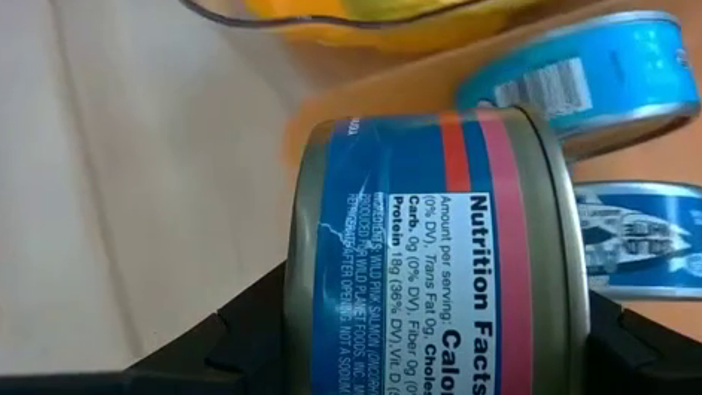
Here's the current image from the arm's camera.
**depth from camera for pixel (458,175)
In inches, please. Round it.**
3

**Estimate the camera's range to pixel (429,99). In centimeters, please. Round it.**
18

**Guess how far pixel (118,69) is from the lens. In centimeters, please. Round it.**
25

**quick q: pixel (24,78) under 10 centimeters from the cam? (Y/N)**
N

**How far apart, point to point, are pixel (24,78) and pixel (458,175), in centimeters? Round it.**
26

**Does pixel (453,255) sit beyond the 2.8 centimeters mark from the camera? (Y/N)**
Y

